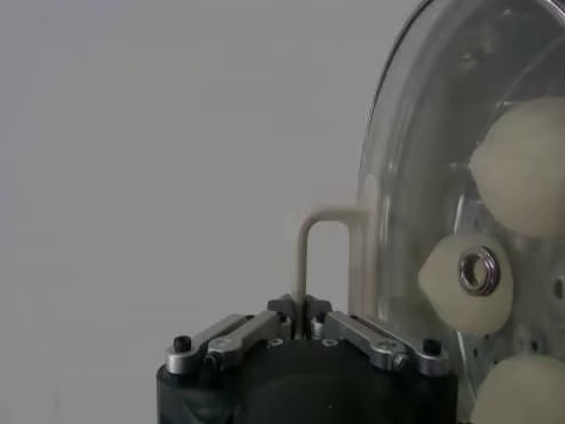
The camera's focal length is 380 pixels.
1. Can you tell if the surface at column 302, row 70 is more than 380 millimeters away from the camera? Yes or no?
yes
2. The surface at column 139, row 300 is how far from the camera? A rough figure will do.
The surface at column 139, row 300 sits 534 millimeters from the camera.
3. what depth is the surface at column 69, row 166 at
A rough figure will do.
From where the picture was taken, the surface at column 69, row 166 is about 543 millimeters away.
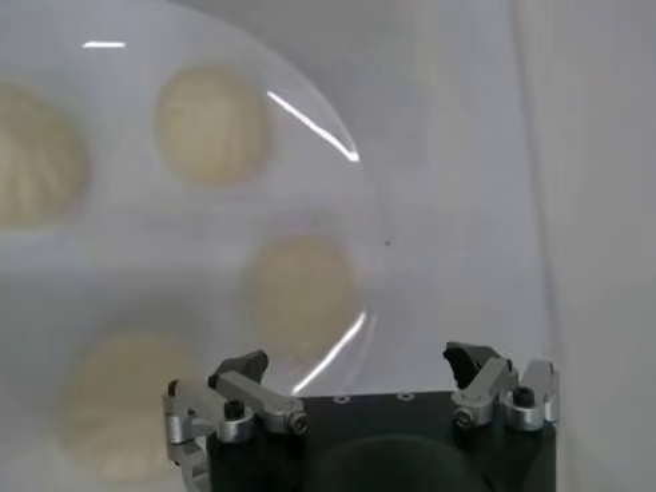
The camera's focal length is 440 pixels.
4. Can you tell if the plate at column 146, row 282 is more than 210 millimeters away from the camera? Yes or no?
yes
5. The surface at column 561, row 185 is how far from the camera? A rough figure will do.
The surface at column 561, row 185 sits 475 millimeters from the camera.
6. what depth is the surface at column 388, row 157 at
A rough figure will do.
From where the picture was taken, the surface at column 388, row 157 is about 405 millimeters away.
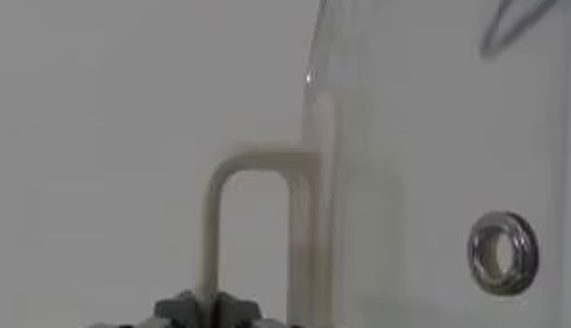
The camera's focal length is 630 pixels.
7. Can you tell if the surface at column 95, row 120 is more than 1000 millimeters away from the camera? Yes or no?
no
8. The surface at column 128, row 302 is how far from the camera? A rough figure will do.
The surface at column 128, row 302 sits 516 millimeters from the camera.
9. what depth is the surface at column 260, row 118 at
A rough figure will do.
From where the picture was taken, the surface at column 260, row 118 is about 525 millimeters away.
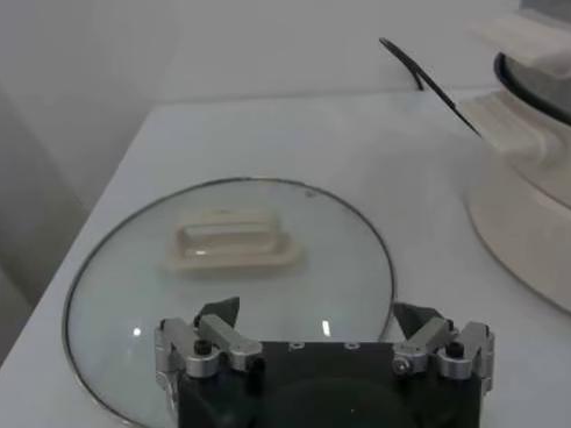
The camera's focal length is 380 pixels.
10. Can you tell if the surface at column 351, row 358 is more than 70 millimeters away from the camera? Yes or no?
yes
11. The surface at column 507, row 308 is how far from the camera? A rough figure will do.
The surface at column 507, row 308 sits 293 millimeters from the camera.
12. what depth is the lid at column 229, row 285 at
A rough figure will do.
From where the picture was taken, the lid at column 229, row 285 is about 318 millimeters away.
